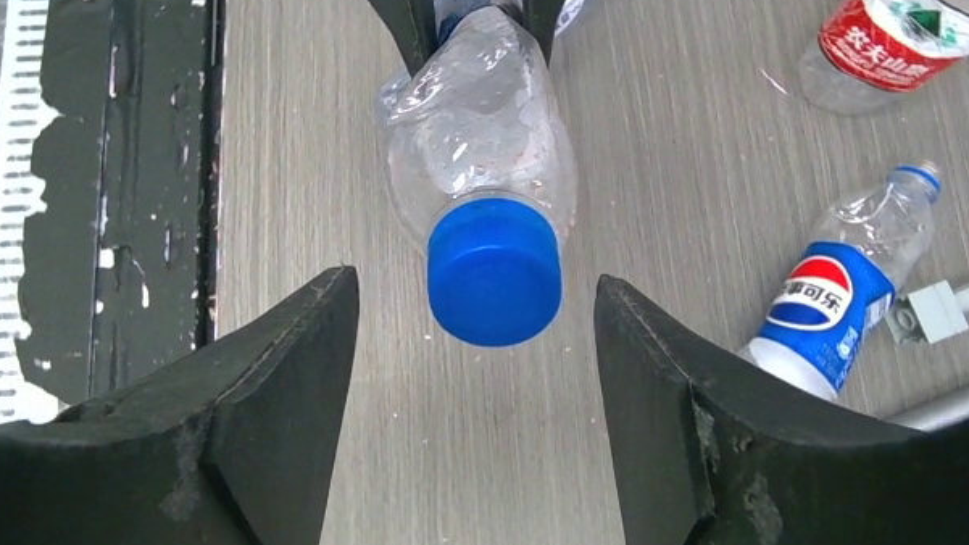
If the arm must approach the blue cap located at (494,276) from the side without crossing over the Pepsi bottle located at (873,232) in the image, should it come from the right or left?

Left

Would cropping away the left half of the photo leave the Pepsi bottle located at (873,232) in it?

Yes

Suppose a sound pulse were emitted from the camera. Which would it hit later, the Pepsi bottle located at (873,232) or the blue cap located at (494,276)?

The Pepsi bottle

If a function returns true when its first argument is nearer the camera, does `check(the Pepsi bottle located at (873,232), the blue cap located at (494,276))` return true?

No

